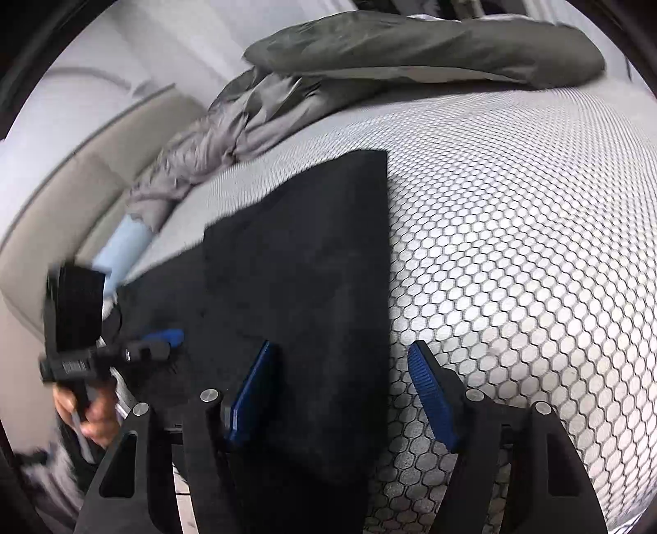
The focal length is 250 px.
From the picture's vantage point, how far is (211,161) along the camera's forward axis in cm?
64.9

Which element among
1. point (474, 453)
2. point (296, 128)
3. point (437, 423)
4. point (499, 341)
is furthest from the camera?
point (296, 128)

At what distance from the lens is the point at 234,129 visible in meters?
0.58

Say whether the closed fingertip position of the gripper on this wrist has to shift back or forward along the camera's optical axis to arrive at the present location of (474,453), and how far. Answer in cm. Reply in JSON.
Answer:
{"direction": "back", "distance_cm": 8.5}

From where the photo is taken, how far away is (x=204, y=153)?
0.63m

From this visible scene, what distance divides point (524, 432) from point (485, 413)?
0.01 metres

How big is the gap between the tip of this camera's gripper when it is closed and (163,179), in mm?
965

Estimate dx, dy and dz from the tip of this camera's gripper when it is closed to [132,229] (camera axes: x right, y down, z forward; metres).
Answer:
(-0.738, -0.212, 0.554)

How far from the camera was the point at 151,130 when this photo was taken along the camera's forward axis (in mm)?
1033

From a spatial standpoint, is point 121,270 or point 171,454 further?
point 121,270

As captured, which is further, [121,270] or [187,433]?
[121,270]

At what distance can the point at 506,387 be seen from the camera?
0.08 meters

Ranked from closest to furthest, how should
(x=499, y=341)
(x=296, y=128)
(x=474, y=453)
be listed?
(x=474, y=453) < (x=499, y=341) < (x=296, y=128)

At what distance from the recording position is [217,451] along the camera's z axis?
1.91 inches

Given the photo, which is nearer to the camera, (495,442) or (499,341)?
(495,442)

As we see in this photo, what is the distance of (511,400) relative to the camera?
0.08 metres

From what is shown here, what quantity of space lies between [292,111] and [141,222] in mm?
665

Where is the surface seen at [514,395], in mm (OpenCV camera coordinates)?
(74, 48, 76)

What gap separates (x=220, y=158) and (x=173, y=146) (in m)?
0.38

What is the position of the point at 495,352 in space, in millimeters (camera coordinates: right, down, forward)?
(70, 33, 92)

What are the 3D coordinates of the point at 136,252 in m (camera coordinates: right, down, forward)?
(-0.705, -0.092, 0.686)

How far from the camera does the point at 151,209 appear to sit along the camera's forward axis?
718 millimetres

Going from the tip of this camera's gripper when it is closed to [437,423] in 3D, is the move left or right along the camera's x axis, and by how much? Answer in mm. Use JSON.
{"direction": "right", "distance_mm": 31}

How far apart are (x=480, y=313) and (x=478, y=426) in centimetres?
6.5

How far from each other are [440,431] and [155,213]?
0.99 metres

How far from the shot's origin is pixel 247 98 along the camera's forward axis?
0.52 metres

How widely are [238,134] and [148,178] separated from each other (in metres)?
0.49
